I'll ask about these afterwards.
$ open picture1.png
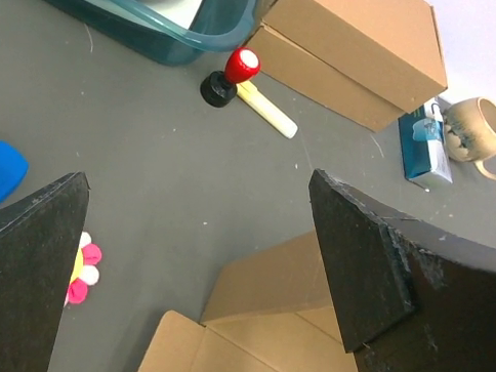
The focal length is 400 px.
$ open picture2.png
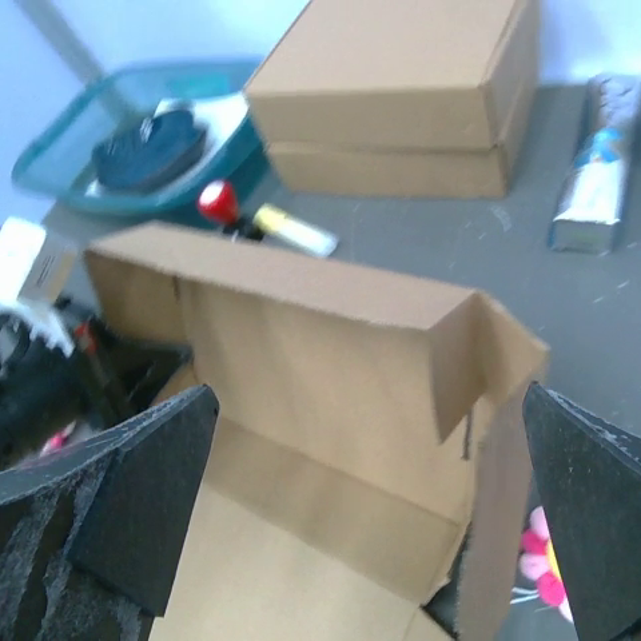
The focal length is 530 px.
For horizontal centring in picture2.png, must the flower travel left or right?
left
